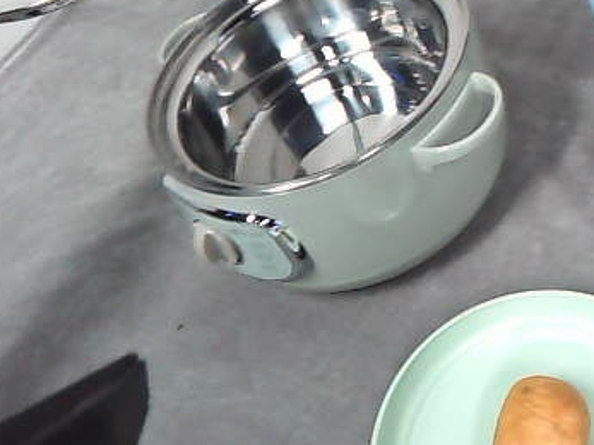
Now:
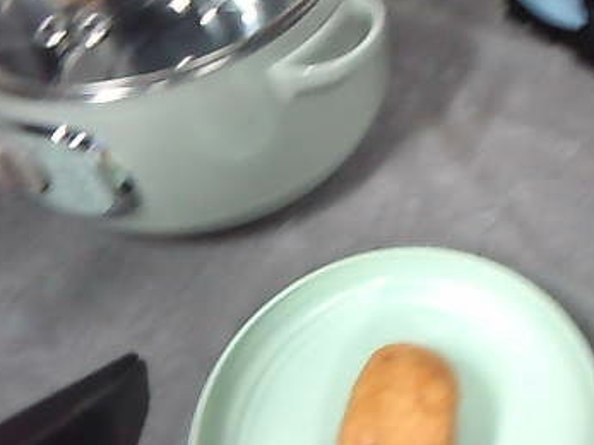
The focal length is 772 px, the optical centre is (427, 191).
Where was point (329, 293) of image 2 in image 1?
[471, 333]
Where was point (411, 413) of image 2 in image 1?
[550, 437]
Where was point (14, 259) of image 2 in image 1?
[213, 313]
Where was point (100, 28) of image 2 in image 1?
[262, 112]
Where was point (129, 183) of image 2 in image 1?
[302, 252]
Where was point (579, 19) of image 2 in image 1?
out of view
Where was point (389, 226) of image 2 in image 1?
[517, 269]
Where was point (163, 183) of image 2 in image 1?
[329, 250]
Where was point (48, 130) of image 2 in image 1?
[240, 217]
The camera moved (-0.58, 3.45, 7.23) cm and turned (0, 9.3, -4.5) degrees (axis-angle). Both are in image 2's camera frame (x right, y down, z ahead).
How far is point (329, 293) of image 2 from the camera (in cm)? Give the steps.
In image 1: (471, 333)
Lens distortion: small
Corrected for the turn = (471, 333) rotated by (0, -9.3, 4.5) degrees = (334, 332)
Shift in y = 332 - 293 = 39 px
Pixels from centre = 332 - 191 = 141 px
Depth = (focal length × move down - pixels from centre × move ahead) / shift = (772 × 3.45 - 141 × 7.23) / 39 = (2663.4 - 1019.43) / 39 = 1643.97 / 39 = 42.2 cm
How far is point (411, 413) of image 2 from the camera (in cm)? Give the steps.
In image 1: (550, 437)
Lens distortion: small
Corrected for the turn = (550, 437) rotated by (0, -9.3, 4.5) degrees = (404, 438)
Shift in y = 438 - 413 = 25 px
Pixels from centre = 438 - 191 = 247 px
Depth = (focal length × move down - pixels from centre × move ahead) / shift = (772 × 3.45 - 247 × 7.23) / 25 = (2663.4 - 1785.81) / 25 = 877.59 / 25 = 35.1 cm
